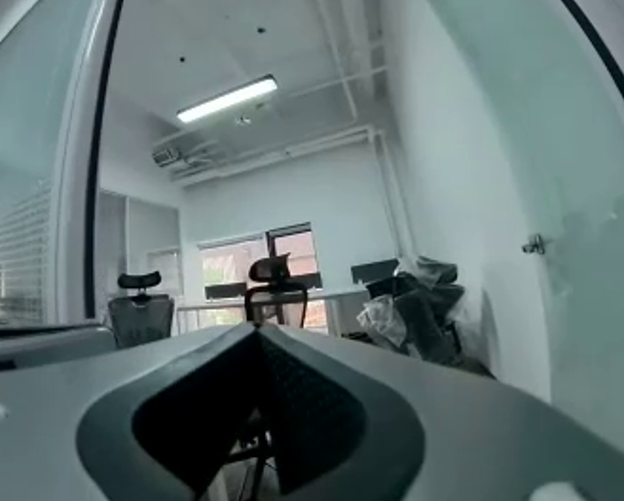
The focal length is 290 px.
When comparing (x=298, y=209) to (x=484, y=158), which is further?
(x=298, y=209)

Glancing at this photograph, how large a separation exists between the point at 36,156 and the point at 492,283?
2.35 metres

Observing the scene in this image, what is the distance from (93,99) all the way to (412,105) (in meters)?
3.02

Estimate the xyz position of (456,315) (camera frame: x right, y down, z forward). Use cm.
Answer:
(120.6, 57.6, 239.8)

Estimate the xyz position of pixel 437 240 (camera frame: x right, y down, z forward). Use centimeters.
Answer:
(139.3, -8.1, 317.4)

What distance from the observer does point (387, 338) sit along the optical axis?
7.791ft

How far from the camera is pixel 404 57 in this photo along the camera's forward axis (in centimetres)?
237.4

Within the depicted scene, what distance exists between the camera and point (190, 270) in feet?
16.14

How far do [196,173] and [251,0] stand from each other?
3.17 m

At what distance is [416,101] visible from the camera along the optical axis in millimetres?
2547

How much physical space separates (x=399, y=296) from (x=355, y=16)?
2789 millimetres

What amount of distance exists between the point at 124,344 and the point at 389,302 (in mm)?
2118

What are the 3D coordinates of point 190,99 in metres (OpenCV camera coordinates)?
(-1.840, -2.273, 3.709)

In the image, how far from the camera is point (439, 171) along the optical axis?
8.148 ft

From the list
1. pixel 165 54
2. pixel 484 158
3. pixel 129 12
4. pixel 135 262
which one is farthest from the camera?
pixel 135 262

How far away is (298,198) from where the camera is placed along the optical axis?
4630 mm

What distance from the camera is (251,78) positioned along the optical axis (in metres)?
3.45

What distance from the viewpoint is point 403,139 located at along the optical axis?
392.3 centimetres

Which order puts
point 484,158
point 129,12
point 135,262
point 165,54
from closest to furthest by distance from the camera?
1. point 484,158
2. point 129,12
3. point 165,54
4. point 135,262

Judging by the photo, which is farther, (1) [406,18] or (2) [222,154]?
(2) [222,154]

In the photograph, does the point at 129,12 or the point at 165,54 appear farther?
the point at 165,54

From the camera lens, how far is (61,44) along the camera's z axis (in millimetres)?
529

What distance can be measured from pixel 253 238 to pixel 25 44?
14.286 ft
